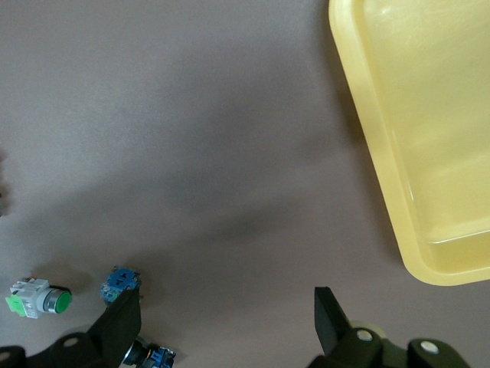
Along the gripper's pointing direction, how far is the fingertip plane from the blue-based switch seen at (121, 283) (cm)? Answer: Close to 15.7 centimeters.
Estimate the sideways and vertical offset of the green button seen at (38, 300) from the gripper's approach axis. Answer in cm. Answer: To center the green button seen at (38, 300) on the tool axis, the gripper moves 24.0 centimeters left and 10.2 centimeters down.
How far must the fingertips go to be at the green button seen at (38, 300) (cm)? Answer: The fingertips are 32.0 centimeters from the green button seen at (38, 300).
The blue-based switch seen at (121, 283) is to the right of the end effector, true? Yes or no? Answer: No.
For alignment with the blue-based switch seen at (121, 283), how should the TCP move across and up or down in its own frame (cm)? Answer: The sideways and vertical offset from the gripper's axis to the blue-based switch seen at (121, 283) is 12.7 centimeters left and 6.7 centimeters down.
